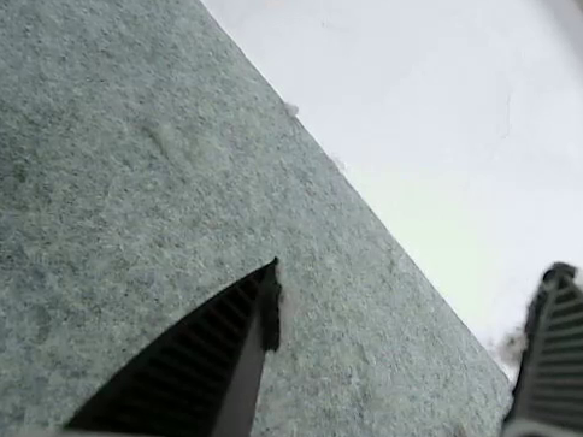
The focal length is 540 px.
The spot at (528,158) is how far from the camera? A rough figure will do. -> roughly 0.43 m
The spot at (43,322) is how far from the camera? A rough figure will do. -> roughly 0.20 m
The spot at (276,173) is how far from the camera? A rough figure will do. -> roughly 0.39 m
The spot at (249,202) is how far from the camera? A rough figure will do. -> roughly 0.34 m
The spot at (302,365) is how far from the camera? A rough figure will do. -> roughly 0.31 m
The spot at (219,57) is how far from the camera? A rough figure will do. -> roughly 0.41 m
